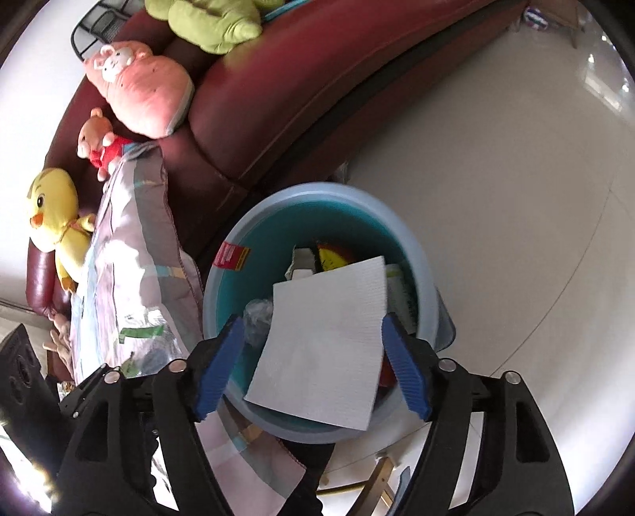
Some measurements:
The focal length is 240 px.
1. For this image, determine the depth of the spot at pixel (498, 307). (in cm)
43.8 cm or so.
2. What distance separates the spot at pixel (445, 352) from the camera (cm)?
That's 47.9 cm.
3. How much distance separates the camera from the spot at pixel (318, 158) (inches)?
Around 21.0 in.
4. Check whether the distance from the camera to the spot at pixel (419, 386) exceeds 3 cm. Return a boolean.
True
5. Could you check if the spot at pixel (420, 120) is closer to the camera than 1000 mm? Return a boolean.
True
